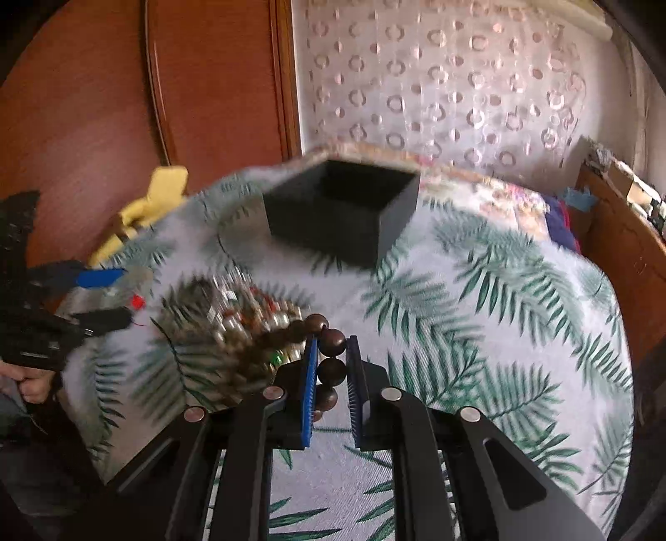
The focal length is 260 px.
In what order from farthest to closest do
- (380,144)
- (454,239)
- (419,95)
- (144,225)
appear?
(380,144)
(419,95)
(144,225)
(454,239)

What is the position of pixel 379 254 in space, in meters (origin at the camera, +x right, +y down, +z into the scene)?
(0.041, -0.023, 0.220)

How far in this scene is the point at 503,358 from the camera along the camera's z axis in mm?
156

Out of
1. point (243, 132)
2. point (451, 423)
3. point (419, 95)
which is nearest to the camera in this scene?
point (451, 423)

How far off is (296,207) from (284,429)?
197 millimetres

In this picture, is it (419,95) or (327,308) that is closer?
(327,308)

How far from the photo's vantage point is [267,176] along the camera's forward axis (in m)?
0.426

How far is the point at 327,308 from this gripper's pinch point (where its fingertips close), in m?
0.076

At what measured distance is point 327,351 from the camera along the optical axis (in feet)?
0.386

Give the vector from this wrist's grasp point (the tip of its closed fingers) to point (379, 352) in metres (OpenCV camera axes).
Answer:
(0.032, 0.013, 0.043)

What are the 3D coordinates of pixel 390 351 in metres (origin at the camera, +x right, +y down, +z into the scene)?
(0.041, 0.050, 0.172)

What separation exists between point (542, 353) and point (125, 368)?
35.5 centimetres

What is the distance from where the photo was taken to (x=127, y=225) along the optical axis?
0.491 metres

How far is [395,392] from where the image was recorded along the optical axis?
0.259 ft

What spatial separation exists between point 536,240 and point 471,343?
213 millimetres

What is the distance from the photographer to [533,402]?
126mm

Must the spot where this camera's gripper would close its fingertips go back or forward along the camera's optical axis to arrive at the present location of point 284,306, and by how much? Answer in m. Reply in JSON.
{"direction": "forward", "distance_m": 0.074}

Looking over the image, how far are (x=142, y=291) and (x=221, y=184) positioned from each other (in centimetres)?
31.4

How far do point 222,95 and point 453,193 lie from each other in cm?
108.6

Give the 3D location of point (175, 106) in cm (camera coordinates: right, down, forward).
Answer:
(-57.1, -63.6, 64.3)

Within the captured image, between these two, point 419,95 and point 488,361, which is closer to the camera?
point 488,361

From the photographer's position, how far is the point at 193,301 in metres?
0.217

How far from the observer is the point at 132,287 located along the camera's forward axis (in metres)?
0.181

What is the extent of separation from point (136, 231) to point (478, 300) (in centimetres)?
71.4

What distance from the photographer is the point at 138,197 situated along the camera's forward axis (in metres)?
0.690

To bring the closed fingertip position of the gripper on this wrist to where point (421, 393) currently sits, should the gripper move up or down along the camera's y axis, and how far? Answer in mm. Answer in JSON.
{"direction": "down", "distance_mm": 36}

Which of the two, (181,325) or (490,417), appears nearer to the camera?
(490,417)
